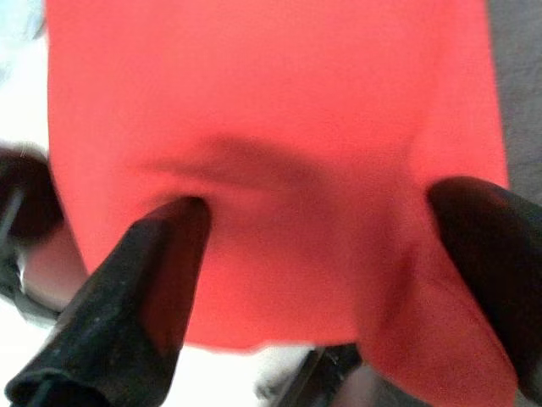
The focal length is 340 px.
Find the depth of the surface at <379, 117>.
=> 3 in.
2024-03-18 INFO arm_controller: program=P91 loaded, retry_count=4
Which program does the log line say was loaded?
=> The log line says program P91 was loaded.
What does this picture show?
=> A blurry close-up shows a piece of bright red fabric between dark gripper fingers, with white and grey areas around it.
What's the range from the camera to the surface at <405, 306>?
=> 3 in.
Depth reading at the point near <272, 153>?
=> 3 in.
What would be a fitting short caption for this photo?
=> Red cloth near dark gripper fingers
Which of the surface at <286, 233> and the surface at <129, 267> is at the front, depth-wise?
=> The surface at <129, 267>.
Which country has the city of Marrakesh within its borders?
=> Marrakesh is in Morocco.
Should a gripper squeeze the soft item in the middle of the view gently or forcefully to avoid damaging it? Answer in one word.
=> Gently
